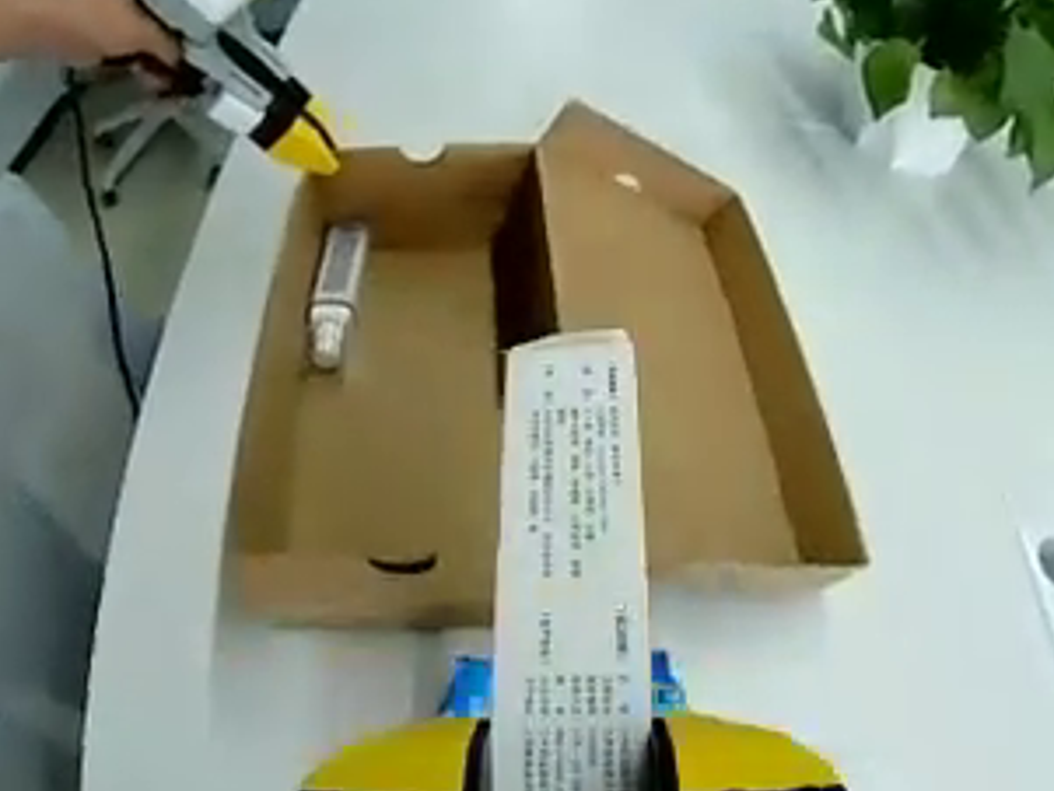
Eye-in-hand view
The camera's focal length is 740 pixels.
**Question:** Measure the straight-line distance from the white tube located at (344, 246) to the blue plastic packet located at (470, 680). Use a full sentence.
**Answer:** The vector from the white tube located at (344, 246) to the blue plastic packet located at (470, 680) has a length of 12.2 inches.

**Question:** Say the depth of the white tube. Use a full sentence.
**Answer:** The white tube appears at a camera distance of 18.9 inches.

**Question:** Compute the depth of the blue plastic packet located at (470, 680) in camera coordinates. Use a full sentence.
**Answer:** The blue plastic packet located at (470, 680) appears at a camera distance of 11.9 inches.

